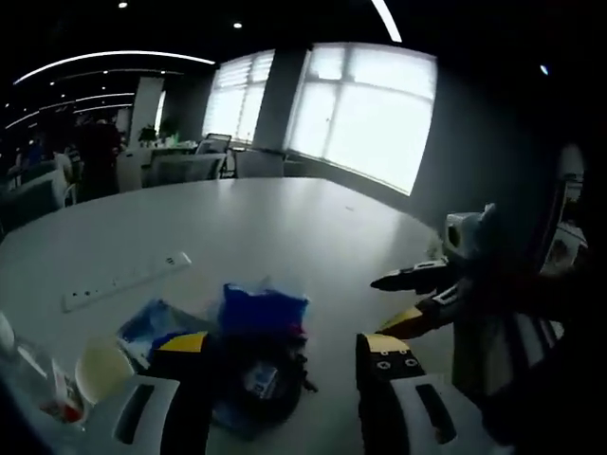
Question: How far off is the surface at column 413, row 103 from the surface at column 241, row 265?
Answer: roughly 83.6 in

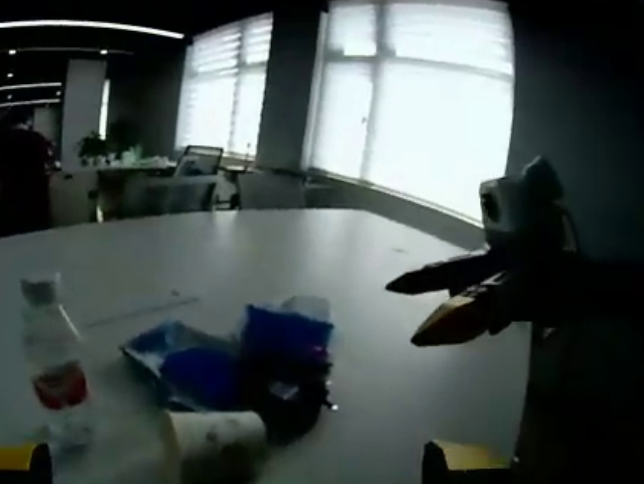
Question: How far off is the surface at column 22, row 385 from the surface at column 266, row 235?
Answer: roughly 31.1 in

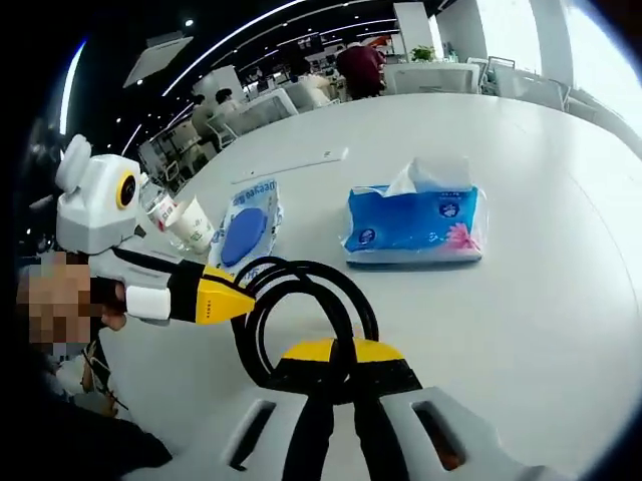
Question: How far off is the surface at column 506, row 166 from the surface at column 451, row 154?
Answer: roughly 4.4 in

